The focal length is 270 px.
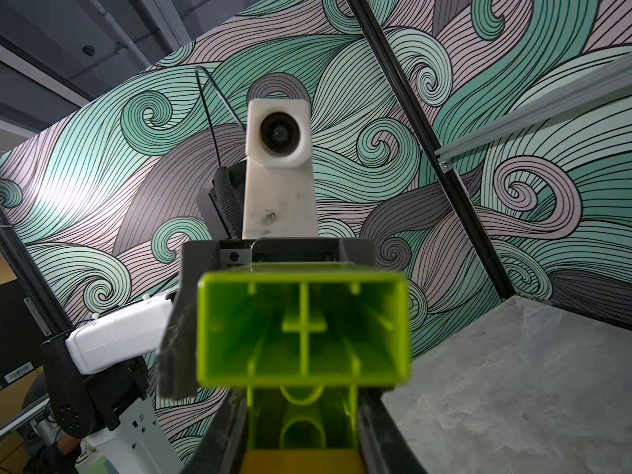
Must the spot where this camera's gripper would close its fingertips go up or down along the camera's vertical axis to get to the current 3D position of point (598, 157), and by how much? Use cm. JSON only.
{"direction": "up", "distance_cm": 16.3}

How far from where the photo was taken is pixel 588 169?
455 mm

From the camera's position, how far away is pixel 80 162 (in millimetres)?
649

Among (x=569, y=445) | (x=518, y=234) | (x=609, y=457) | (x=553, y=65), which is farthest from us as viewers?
(x=518, y=234)

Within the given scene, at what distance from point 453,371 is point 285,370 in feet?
2.061

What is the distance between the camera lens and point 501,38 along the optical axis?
465 mm

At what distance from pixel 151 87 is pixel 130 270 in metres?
0.453

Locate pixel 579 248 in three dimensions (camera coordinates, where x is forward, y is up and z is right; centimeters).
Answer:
(52.5, -2.0, 48.2)

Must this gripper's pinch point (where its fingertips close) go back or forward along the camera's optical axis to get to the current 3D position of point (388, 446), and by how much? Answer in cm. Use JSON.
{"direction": "back", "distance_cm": 3.9}

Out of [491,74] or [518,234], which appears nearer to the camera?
[491,74]

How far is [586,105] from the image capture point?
41.6 centimetres

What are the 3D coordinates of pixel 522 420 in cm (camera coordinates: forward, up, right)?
(42.7, -25.8, 30.9)

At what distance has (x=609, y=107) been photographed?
1.302ft

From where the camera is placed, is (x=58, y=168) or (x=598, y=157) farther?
(x=58, y=168)

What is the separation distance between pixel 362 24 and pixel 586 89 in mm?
522

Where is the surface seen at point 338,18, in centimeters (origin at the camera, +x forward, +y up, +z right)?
(71.1, 54.4, 5.7)

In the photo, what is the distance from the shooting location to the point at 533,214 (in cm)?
57.8

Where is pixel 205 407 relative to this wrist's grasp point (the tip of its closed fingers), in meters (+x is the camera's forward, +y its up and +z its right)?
(0.596, -0.372, -0.290)

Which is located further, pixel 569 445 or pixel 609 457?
pixel 569 445

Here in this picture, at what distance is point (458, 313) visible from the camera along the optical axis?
74.2cm

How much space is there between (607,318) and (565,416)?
25.0 centimetres

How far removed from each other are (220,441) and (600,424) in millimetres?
538

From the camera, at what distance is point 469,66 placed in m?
0.541

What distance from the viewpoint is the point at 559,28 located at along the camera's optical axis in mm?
394

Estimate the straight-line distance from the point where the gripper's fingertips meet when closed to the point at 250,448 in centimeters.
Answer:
3.4

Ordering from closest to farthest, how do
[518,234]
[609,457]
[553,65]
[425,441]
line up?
1. [609,457]
2. [553,65]
3. [425,441]
4. [518,234]

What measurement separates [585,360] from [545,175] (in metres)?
0.295
